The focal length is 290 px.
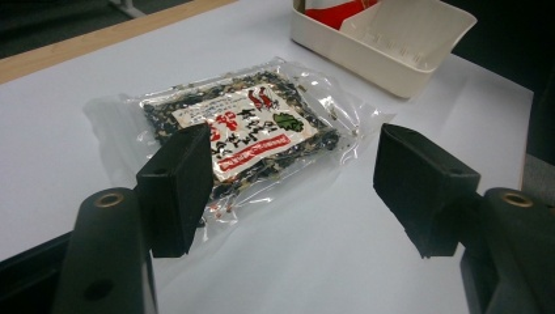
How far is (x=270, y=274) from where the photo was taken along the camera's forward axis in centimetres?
22.0

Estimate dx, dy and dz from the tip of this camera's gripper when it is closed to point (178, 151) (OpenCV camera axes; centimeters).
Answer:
(-3.4, 0.3, -2.3)

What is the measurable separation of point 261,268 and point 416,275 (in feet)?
0.438

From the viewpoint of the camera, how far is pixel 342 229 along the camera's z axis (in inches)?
10.05

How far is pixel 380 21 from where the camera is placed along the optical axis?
0.471m

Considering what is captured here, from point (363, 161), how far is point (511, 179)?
187 mm

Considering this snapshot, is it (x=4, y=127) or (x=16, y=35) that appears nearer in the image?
(x=4, y=127)

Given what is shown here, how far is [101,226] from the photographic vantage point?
6.3 cm

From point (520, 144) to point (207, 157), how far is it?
45.2 centimetres

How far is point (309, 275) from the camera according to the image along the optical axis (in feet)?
0.736

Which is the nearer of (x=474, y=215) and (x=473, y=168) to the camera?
(x=474, y=215)

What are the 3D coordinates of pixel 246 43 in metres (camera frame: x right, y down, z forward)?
(-0.046, -0.170, 0.425)

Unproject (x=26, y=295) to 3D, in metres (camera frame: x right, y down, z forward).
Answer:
(-0.054, 0.029, 0.060)

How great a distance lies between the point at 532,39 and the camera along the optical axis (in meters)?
0.471

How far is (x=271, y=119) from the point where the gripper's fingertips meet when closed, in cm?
20.1

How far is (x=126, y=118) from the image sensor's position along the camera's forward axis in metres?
0.279

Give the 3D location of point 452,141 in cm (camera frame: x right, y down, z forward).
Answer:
(22.3, -2.0, 36.1)

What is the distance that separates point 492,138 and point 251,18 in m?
0.406

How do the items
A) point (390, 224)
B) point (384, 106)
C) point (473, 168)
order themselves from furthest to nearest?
point (384, 106) → point (473, 168) → point (390, 224)

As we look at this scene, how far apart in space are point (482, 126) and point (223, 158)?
36.4 centimetres

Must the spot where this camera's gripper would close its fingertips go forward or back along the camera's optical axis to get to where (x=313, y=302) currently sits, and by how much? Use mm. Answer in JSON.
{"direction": "forward", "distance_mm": 104}

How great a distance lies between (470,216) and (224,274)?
183 millimetres

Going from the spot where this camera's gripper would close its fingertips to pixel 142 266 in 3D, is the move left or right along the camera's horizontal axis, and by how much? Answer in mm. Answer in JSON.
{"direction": "left", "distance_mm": 30}

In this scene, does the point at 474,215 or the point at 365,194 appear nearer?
the point at 474,215

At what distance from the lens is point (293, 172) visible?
10.61 inches

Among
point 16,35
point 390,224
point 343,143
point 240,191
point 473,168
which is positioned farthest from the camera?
point 16,35

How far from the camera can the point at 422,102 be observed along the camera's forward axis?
0.406 metres
